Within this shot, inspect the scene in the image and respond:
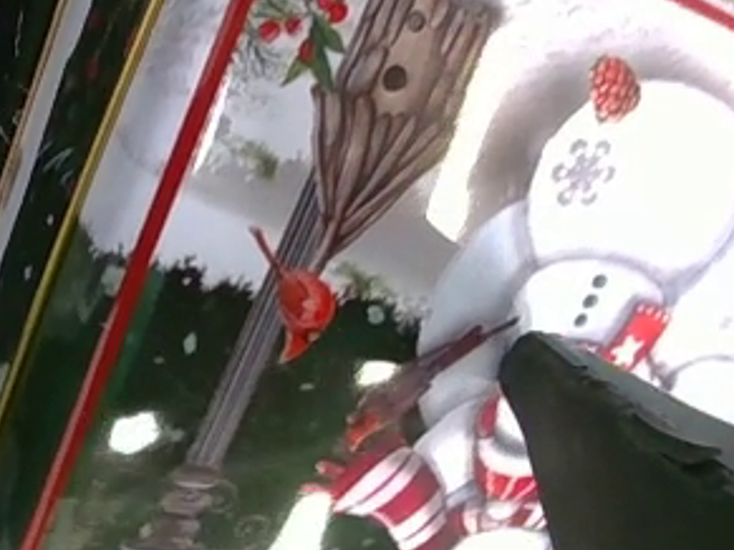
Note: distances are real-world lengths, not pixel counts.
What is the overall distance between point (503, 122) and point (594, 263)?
0.102 ft

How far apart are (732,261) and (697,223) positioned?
0.042 ft

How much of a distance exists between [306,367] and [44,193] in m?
0.044

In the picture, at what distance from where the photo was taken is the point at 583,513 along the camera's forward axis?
126 millimetres

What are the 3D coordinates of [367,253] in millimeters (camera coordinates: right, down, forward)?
(0, -3, 134)

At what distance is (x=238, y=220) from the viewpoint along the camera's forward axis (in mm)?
123

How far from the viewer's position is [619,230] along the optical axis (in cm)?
15.4

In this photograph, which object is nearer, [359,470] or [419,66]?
[419,66]

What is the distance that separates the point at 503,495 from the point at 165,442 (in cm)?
6.2

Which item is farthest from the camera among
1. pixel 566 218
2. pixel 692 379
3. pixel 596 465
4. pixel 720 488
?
pixel 692 379

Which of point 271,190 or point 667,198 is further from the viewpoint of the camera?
point 667,198

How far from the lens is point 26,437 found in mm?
131

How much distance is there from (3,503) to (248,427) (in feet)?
0.117

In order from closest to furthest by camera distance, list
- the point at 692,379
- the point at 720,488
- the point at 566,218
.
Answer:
the point at 720,488 → the point at 566,218 → the point at 692,379

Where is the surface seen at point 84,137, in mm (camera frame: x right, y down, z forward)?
(-37, -18, 126)

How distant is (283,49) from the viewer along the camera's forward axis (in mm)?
117

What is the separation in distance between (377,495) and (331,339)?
31 mm

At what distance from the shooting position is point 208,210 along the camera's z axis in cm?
12.1

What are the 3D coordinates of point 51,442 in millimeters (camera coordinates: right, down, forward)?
(-42, 22, 127)

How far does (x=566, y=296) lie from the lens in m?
0.155

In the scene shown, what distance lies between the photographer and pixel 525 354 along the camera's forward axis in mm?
149

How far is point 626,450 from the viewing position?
11.2cm

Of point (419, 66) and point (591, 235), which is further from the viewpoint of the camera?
point (591, 235)
